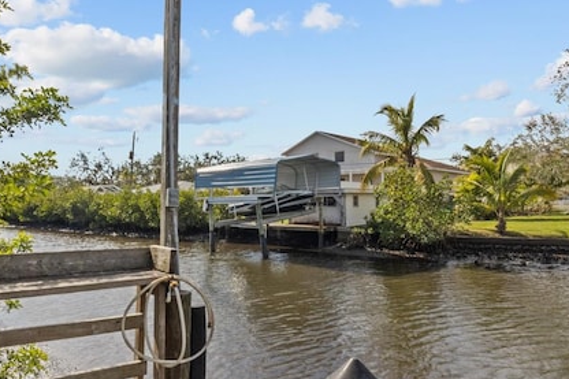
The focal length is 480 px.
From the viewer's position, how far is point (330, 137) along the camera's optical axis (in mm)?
32118

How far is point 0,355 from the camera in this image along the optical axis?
5.91m

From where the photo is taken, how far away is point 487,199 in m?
20.9

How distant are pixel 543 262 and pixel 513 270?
2.07m

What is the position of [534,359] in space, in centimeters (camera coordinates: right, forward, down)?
(367, 734, 252)

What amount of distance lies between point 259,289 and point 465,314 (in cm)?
524

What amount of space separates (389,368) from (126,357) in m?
3.86

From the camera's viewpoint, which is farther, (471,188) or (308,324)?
(471,188)

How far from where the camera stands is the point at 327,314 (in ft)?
33.1

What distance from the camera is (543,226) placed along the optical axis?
20.9 m

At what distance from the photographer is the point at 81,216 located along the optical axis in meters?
33.9

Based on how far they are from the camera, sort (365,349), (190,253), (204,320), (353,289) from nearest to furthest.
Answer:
1. (204,320)
2. (365,349)
3. (353,289)
4. (190,253)

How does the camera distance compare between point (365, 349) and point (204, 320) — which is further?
point (365, 349)

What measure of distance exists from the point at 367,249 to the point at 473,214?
8.80m

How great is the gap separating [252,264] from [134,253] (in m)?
14.5

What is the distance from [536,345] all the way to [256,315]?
201 inches

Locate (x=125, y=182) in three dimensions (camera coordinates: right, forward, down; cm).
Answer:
(-1841, 5367, -77)

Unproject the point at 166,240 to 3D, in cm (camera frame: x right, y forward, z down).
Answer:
(-92, 360, 39)

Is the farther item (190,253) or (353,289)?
(190,253)

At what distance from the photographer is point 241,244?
24.3 m

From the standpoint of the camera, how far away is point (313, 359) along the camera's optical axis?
7.23 metres

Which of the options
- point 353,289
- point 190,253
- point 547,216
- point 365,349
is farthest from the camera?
point 547,216

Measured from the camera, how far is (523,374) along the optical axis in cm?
671
